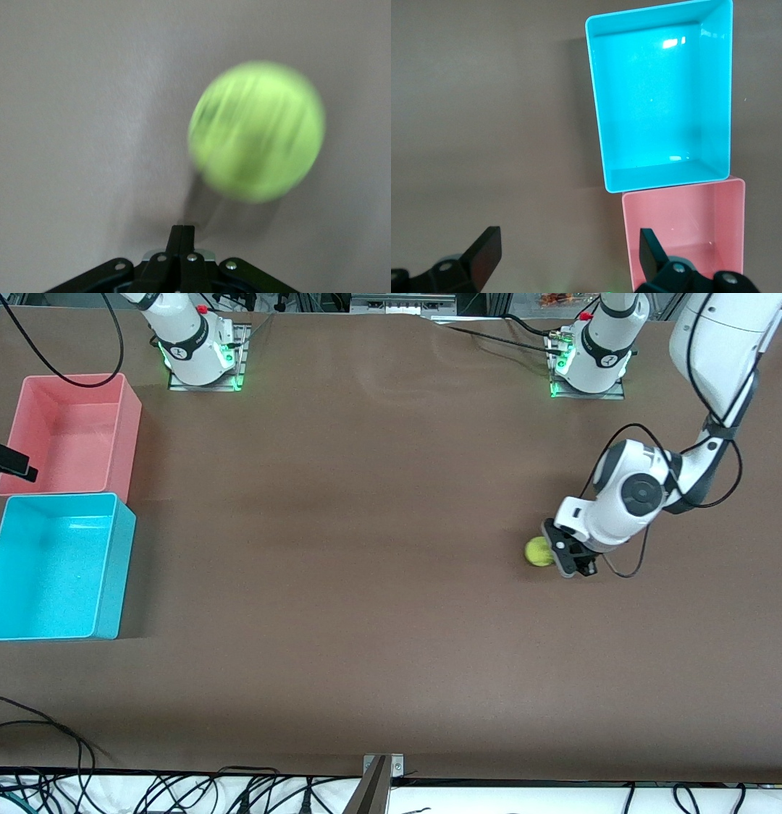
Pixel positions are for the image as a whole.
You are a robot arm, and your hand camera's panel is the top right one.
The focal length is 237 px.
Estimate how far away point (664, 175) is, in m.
0.499
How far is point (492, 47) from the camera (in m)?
0.499
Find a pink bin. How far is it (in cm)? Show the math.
Pixel: (735, 232)
Edge pixels: (627, 241), (743, 224)
Size in pixels = √((743 − 627)² + (241 − 224)²) = 117 px
Physical size ≈ 26.5 cm
Depth = focal length × physical size / size in pixels = 237 × 26.5 / 117 = 53.7 cm
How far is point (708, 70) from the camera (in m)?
0.470
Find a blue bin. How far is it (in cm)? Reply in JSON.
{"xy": [717, 91], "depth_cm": 44.8}
